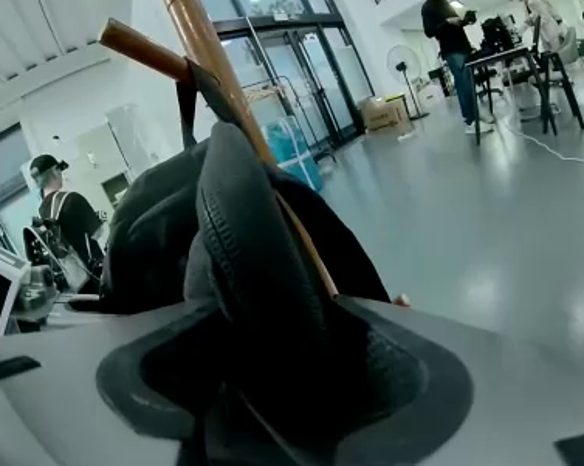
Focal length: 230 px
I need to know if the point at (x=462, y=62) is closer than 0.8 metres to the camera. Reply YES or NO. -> NO
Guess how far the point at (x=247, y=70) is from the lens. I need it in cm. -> Around 292.3 centimetres
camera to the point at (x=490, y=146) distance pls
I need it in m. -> Around 1.686 metres
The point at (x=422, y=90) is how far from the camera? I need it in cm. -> Around 428.0 centimetres
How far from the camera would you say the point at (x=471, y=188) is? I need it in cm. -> Around 138.1 centimetres
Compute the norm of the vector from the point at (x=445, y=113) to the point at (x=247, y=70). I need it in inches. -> Around 137.4 inches
